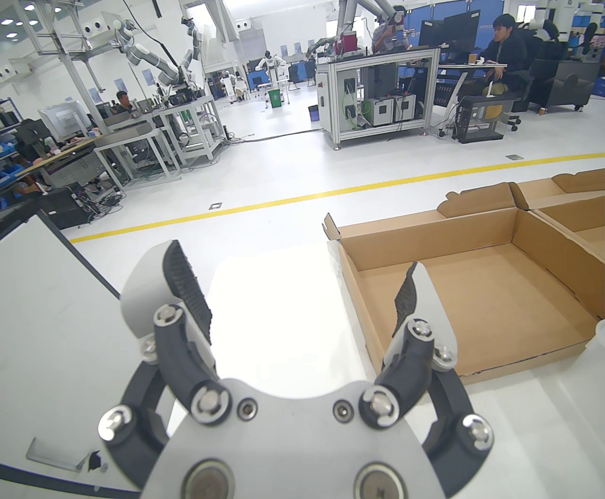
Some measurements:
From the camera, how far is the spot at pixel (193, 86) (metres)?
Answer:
3.431
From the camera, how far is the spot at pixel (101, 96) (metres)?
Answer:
3.651
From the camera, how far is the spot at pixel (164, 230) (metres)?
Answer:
2.118
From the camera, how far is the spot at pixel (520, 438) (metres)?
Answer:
0.195
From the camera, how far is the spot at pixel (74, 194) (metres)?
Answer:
2.515
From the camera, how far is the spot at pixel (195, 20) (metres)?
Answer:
3.308
